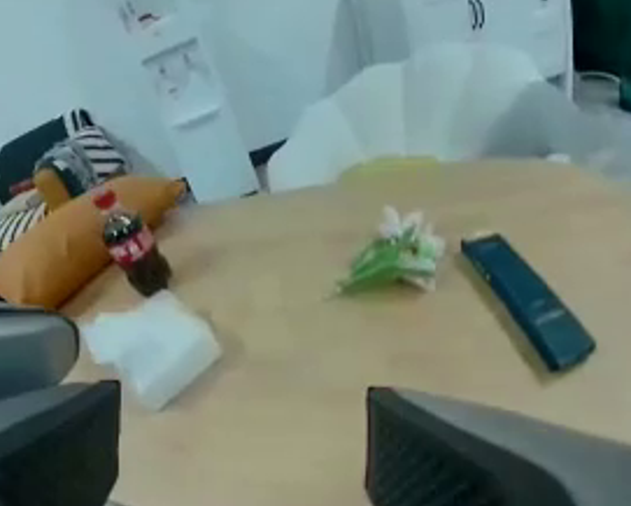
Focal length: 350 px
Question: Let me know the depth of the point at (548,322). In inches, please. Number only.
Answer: 11.2

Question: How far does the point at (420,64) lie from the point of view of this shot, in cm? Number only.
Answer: 107.5

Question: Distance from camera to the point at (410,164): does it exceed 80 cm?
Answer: yes

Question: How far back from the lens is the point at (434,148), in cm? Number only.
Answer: 108.0

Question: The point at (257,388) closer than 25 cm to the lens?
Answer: no

